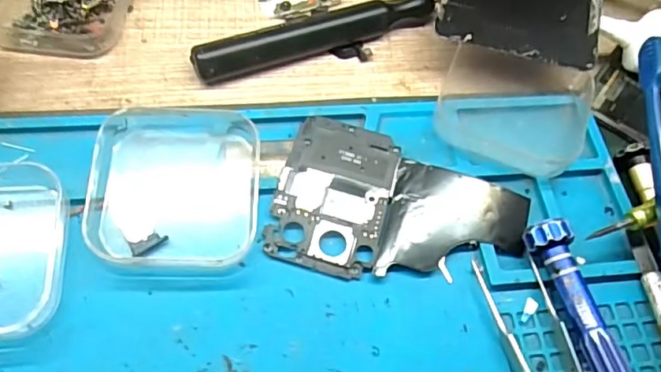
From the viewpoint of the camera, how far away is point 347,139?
24.2 cm

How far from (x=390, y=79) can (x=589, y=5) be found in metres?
0.099

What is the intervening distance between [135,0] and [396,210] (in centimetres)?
17.4

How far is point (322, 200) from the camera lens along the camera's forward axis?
0.750 ft

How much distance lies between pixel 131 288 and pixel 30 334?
36mm

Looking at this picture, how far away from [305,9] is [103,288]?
0.169 meters

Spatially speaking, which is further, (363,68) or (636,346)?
(363,68)

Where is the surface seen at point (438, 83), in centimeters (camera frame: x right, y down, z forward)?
(5.3, -5.0, 27.5)

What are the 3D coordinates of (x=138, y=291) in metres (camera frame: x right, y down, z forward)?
(-0.071, 0.039, 0.207)

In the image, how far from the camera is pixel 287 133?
0.248 meters

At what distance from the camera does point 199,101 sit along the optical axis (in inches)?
10.20

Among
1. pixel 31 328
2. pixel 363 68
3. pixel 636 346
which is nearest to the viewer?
pixel 31 328

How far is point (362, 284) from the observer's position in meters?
0.217

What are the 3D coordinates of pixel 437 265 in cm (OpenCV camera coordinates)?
(4.2, 3.1, 22.2)

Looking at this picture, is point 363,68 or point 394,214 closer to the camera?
point 394,214

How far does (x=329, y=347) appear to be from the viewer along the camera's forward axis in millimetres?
204

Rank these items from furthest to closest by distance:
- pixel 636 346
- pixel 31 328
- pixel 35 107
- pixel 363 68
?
pixel 363 68, pixel 35 107, pixel 636 346, pixel 31 328

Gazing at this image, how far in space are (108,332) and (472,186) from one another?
0.494 feet

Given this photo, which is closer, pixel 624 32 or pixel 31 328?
pixel 31 328

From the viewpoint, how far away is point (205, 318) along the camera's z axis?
20.5 centimetres

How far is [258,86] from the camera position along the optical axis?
266 mm

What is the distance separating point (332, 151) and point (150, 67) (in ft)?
0.328

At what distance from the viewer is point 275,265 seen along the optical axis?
0.217m
